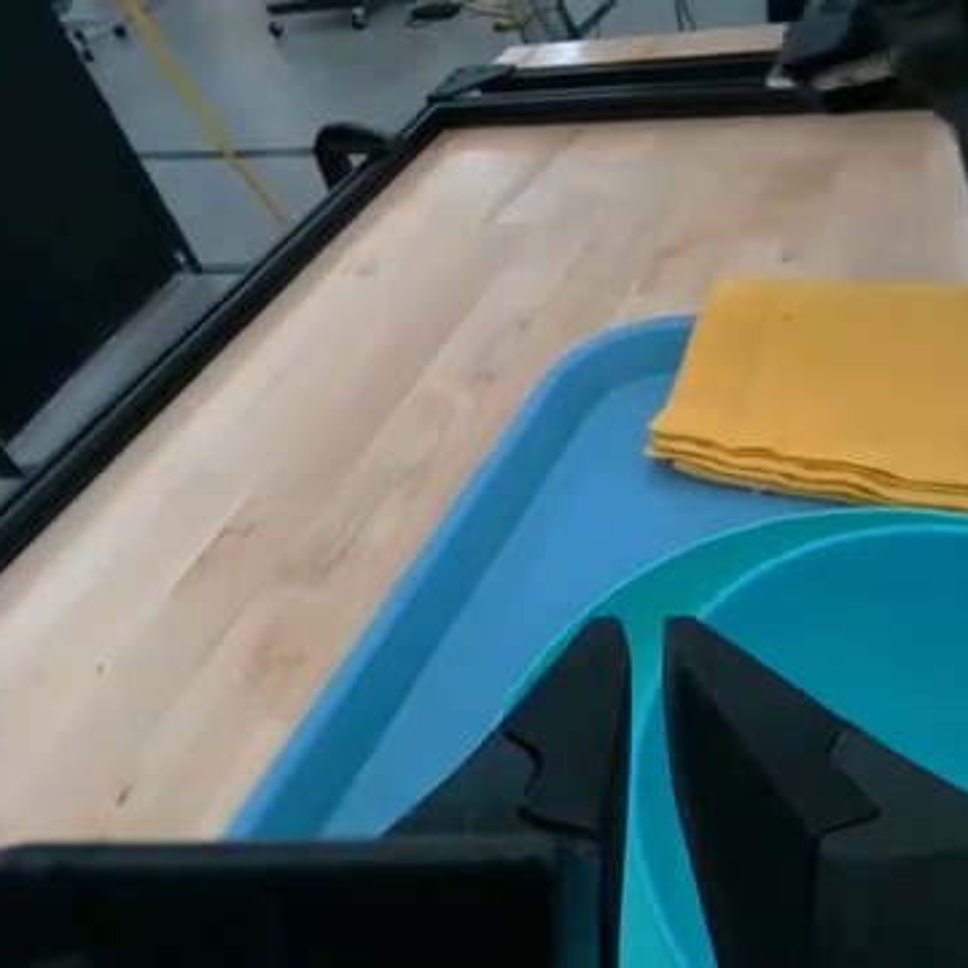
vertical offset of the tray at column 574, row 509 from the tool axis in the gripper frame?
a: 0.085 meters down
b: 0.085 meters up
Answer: a
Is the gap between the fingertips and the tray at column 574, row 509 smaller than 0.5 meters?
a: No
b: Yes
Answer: b
